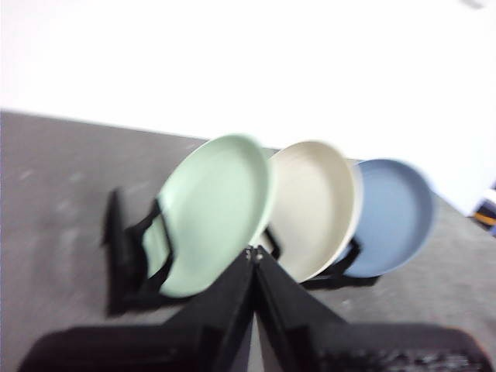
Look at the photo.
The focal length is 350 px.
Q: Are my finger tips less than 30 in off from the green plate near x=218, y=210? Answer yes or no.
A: yes
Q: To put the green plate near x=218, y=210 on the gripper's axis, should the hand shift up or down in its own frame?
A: down
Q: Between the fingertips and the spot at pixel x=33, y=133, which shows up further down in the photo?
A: the fingertips
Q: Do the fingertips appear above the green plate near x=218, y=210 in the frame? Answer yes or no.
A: no
